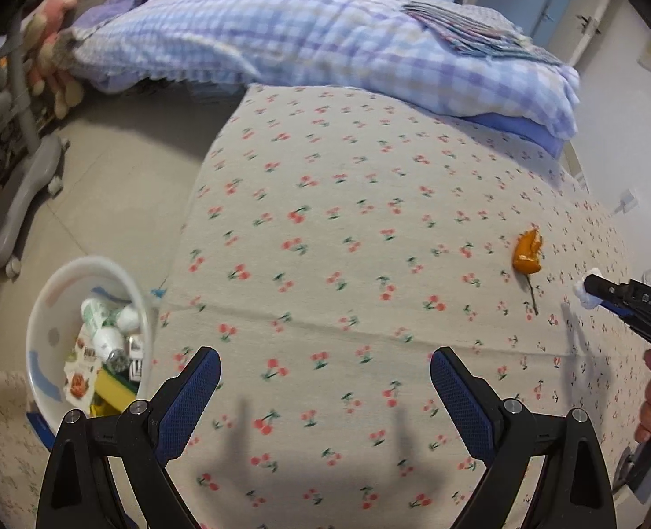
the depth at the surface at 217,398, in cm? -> 15.4
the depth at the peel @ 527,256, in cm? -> 20.8
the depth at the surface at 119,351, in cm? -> 18.4
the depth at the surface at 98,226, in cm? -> 52.9
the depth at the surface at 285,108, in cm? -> 28.9
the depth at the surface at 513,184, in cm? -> 27.1
